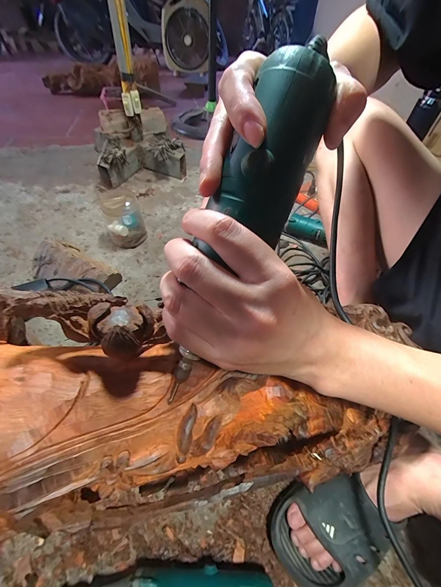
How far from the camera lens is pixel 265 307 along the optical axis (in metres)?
0.134

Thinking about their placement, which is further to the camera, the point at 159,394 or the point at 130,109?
the point at 130,109

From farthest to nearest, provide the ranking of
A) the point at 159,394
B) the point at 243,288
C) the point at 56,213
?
the point at 56,213 > the point at 159,394 > the point at 243,288

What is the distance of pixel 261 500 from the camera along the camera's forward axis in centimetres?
35.5

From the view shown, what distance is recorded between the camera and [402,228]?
1.455ft

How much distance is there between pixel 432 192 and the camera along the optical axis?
42.7cm

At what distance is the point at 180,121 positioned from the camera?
58.75 inches

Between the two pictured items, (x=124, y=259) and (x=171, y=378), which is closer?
(x=171, y=378)

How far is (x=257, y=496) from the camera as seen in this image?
358 millimetres

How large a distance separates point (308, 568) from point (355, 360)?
303 mm

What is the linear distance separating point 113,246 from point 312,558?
725mm

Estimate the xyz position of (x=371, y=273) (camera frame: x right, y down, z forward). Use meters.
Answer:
(0.263, -0.035, 0.452)

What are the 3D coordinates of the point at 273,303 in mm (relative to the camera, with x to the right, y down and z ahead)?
(28, 5, 134)

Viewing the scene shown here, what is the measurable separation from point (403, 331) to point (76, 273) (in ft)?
2.034

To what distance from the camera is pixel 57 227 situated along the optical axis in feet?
2.454

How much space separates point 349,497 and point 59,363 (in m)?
0.344

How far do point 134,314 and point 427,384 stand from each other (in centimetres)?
20.5

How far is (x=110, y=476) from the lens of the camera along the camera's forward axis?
16.3 centimetres

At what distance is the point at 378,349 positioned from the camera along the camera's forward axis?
18.0 cm

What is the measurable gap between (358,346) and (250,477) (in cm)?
13.9

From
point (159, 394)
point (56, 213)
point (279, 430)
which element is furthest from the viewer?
point (56, 213)

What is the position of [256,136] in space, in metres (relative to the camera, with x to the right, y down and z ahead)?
(0.019, -0.083, 0.137)
